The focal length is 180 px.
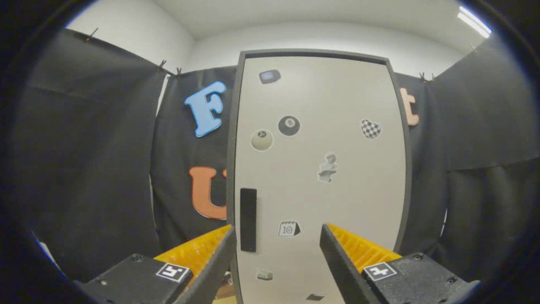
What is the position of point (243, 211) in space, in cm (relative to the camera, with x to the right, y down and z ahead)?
(-5.1, 12.9, 32.5)

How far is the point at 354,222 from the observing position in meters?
0.311

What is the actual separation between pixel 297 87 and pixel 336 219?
324 mm

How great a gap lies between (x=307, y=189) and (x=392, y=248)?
269 mm

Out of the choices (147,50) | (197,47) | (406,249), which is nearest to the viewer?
(406,249)

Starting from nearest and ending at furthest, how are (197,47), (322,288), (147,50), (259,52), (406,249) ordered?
(322,288), (259,52), (406,249), (147,50), (197,47)

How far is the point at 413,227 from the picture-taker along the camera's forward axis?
0.822 meters

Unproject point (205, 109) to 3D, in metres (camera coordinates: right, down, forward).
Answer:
(-0.416, -0.318, 1.096)

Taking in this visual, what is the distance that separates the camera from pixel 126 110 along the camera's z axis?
34.24 inches

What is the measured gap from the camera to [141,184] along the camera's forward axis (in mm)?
953

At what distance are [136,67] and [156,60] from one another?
75.7 centimetres

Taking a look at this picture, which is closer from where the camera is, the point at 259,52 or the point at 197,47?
the point at 259,52

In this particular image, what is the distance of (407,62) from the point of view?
1.178 m

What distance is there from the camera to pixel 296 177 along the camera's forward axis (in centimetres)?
34.0

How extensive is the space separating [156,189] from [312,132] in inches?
44.04

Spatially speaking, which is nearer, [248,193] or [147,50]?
[248,193]

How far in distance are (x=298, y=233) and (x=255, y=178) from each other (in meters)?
0.152

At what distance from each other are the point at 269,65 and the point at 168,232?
1.240 m

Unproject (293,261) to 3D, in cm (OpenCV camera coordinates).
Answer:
(4.9, 26.3, 31.4)

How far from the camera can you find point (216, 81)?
3.725ft

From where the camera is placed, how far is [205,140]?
1050 millimetres

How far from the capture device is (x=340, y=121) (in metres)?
0.345

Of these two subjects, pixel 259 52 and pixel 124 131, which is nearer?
pixel 259 52
